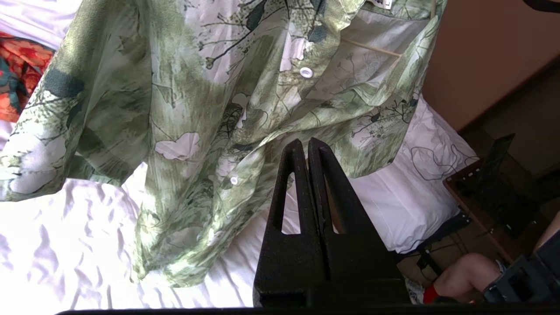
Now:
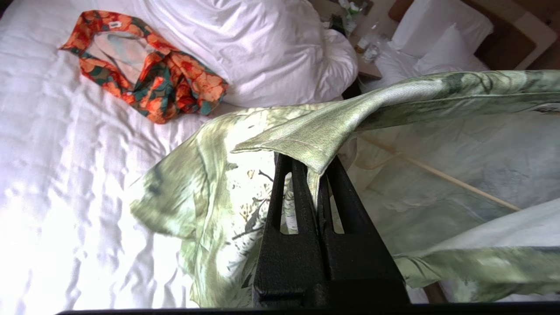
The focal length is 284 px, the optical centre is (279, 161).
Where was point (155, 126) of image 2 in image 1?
[12, 126]
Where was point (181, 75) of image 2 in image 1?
[24, 64]
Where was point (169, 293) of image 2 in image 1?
[80, 274]
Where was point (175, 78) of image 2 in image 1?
[17, 68]
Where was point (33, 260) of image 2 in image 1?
out of view
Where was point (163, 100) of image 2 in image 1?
[11, 95]
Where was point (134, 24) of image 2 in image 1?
out of view
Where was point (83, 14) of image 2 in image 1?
out of view
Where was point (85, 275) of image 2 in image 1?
out of view
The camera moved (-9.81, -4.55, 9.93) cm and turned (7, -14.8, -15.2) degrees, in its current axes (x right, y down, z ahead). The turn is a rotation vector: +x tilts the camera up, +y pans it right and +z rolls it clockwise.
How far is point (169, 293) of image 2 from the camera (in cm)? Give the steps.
Match in image 1: (80, 274)
Lens distortion: small
With the camera's turn undone = (80, 274) rotated by (-7, 14.8, 15.2) degrees = (145, 254)
Shift in y = 254 - 293 = -39 px
Pixels from centre = 254 - 161 = 93 px
Depth = (focal length * move down - pixels from centre * move ahead) / shift = (284 * (-4.55) - 93 * 9.93) / (-39) = (-1292.2 - 923.49) / (-39) = -2215.69 / (-39) = 56.8 cm
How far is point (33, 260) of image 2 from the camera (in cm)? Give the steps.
Match in image 1: out of view, so can't triangulate
Estimated depth ~ 50.1 cm
